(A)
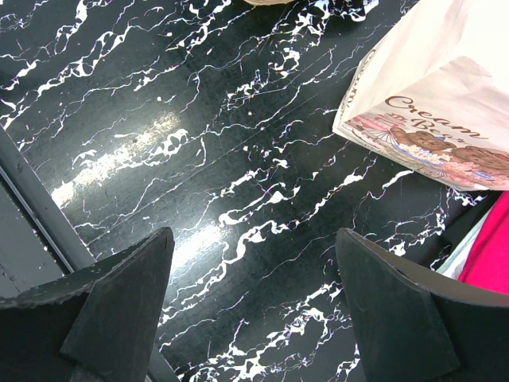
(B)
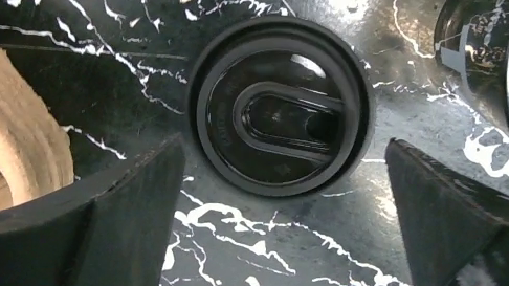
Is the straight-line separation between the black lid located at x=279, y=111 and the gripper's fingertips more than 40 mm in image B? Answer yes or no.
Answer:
yes
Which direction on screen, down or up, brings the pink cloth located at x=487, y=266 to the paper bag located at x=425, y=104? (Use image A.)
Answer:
up
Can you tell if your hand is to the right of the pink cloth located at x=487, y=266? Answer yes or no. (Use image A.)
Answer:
no
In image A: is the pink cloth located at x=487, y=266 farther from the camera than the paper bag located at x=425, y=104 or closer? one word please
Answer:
farther
